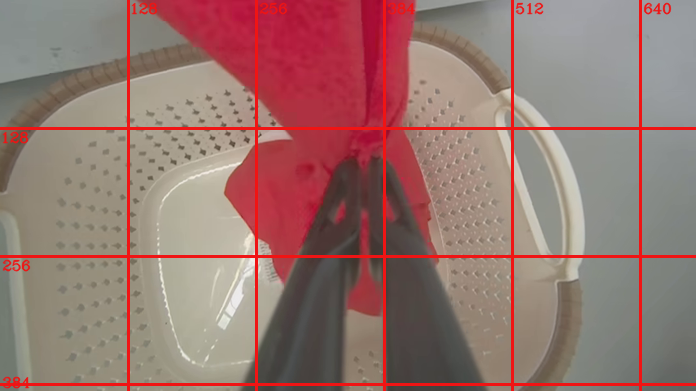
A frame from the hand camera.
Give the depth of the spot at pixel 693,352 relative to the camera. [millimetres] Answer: 390 mm.
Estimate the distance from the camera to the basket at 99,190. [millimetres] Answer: 290 mm.
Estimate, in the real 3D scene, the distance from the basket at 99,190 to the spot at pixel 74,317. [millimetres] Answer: 84 mm.
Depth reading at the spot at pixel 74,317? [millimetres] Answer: 260 mm.
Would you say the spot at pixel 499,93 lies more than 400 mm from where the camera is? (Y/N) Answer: N.
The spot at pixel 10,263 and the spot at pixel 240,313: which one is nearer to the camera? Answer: The spot at pixel 10,263.
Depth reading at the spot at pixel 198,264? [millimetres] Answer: 355 mm.
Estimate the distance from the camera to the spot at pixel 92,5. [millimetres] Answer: 262 mm.
